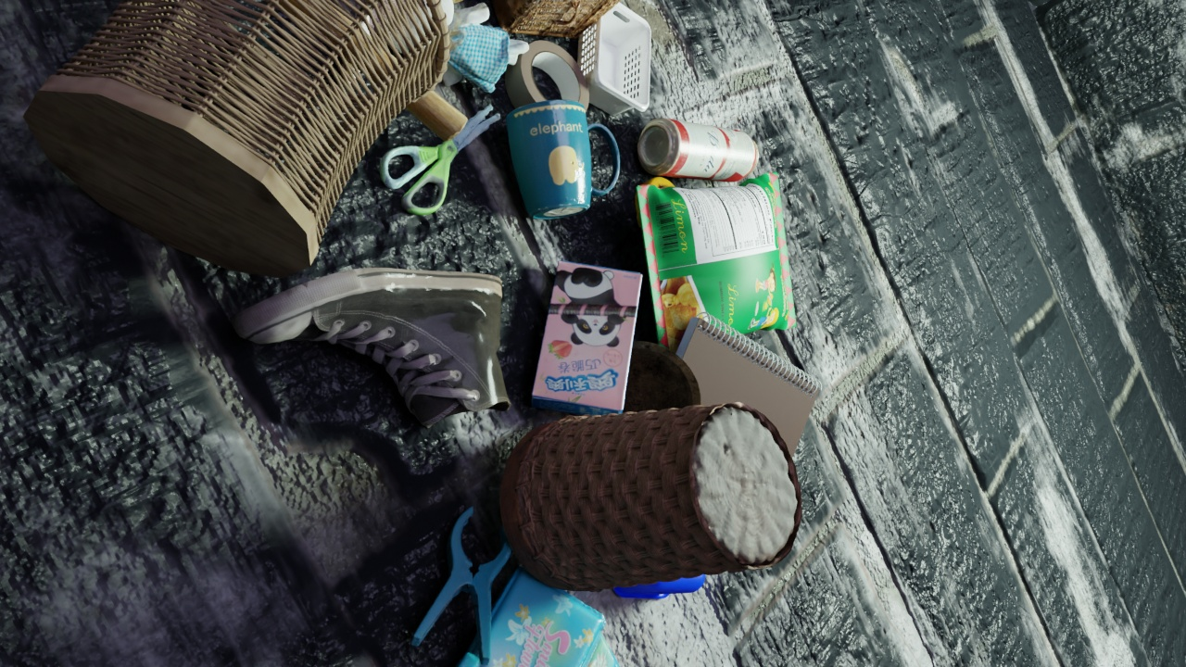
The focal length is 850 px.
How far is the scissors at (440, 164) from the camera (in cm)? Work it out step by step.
Edge pixels: (380, 172), (500, 118)
True size across the view: about 12.8 cm
Size in the image = sqrt((500 - 380)^2 + (172 - 118)^2) = 132 px
Distance = focal length * true size / size in the image = 850 * 12.8 / 132 = 82.4 cm
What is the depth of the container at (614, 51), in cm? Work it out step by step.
Edge pixels: (618, 2), (614, 115)
True size across the view: about 13.1 cm
Size in the image = sqrt((618 - 614)^2 + (115 - 2)^2) = 113 px
Distance = focal length * true size / size in the image = 850 * 13.1 / 113 = 98.5 cm
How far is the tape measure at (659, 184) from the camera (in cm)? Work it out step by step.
Edge pixels: (670, 179), (636, 222)
True size across the view: about 6.4 cm
Size in the image = sqrt((670 - 636)^2 + (222 - 179)^2) = 55 px
Distance = focal length * true size / size in the image = 850 * 6.4 / 55 = 98.9 cm
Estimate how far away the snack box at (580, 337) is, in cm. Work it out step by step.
Edge pixels: (597, 266), (576, 413)
True size across the view: about 14.7 cm
Size in the image = sqrt((597 - 576)^2 + (413 - 266)^2) = 148 px
Distance = focal length * true size / size in the image = 850 * 14.7 / 148 = 84.4 cm
